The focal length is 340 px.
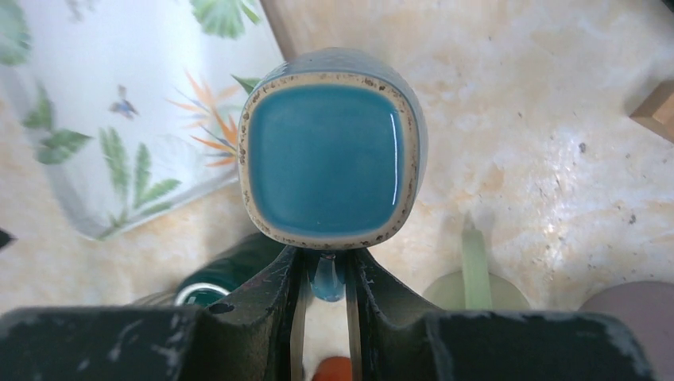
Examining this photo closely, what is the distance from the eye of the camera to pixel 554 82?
0.22m

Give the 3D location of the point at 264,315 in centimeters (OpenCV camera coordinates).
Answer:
(-1.4, 2.3, 6.5)

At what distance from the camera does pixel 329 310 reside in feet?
1.01

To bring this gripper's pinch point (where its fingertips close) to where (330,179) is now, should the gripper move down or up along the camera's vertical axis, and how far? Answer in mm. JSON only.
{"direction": "up", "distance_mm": 24}

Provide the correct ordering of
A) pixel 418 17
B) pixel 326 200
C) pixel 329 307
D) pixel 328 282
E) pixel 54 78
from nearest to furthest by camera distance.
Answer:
pixel 326 200, pixel 328 282, pixel 418 17, pixel 329 307, pixel 54 78

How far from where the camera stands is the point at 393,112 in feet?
0.29

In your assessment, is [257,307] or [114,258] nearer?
[257,307]

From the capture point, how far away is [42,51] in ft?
1.13

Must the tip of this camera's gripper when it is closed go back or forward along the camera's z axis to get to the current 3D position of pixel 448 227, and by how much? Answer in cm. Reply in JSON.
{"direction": "forward", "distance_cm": 11.2}

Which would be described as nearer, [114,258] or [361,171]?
[361,171]

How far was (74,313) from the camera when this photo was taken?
3.4 cm

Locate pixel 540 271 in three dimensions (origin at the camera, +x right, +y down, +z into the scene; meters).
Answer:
(0.147, 0.056, 0.246)

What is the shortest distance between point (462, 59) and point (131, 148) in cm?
31.0

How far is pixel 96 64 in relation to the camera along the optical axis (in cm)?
32.7

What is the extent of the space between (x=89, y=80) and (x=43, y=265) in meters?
0.26

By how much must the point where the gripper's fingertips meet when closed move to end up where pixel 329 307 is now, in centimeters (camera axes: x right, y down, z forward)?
(-0.3, 8.3, 16.0)

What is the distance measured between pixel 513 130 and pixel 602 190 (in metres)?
0.07

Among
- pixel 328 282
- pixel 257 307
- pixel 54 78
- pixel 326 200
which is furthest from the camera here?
pixel 54 78

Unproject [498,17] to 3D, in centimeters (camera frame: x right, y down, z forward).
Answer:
(10.6, -11.5, 22.3)

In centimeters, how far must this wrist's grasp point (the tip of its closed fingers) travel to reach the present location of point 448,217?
14.1

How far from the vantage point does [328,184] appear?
9.3 centimetres

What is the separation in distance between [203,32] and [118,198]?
19.5 centimetres

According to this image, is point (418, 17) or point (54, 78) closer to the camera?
point (418, 17)

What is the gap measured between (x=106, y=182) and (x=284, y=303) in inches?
14.26

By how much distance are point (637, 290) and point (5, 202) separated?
2.127ft

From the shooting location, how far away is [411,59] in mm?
245

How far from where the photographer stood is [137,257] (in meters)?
0.37
